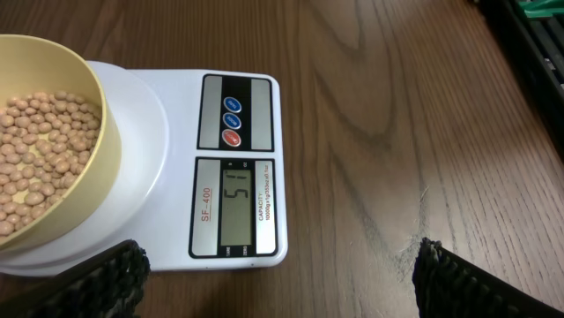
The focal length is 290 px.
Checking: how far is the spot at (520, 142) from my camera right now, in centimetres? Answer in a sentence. Its depth is about 24.9 cm.
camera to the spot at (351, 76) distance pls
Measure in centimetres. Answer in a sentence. I'd say 27.0 cm.
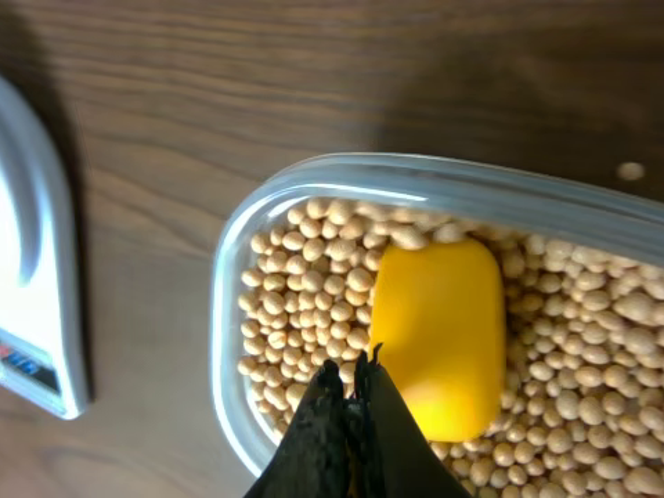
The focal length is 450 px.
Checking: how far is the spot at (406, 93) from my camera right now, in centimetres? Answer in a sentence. Its depth is about 17.0 cm.
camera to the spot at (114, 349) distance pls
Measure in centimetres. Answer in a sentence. I'd say 28.9 cm.
